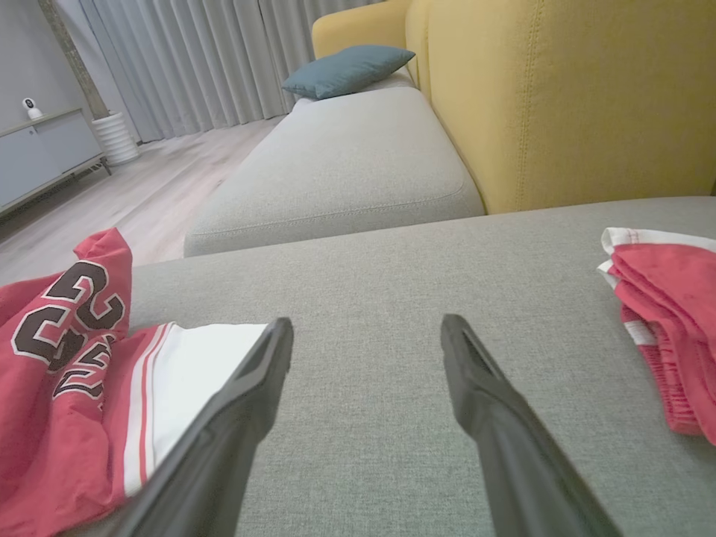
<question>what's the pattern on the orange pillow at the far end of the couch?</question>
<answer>the pillow is actually a plain blue-grey, not orange.</answer>
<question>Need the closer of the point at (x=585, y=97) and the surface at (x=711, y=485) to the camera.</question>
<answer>surface at (x=711, y=485)</answer>
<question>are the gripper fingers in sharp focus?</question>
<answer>no, they're a bit blurry</answer>
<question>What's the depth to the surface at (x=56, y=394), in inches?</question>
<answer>9.8</answer>
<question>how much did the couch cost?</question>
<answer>can't tell from the photo</answer>
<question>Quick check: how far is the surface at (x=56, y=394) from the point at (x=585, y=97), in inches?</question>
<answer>24.4</answer>
